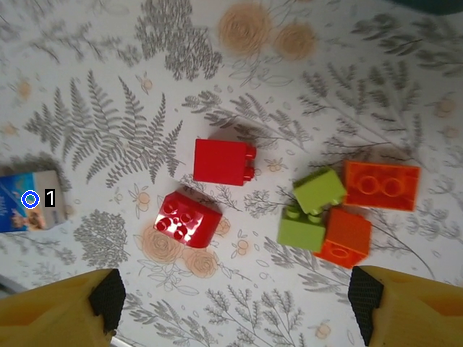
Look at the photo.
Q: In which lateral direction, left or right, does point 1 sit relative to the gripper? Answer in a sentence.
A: Relative to the gripper, point 1 is on the left.
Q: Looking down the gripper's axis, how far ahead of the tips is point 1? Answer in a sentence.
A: The forward offset of point 1 from the gripper's fingertips along the tool axis is 14.4 centimeters.
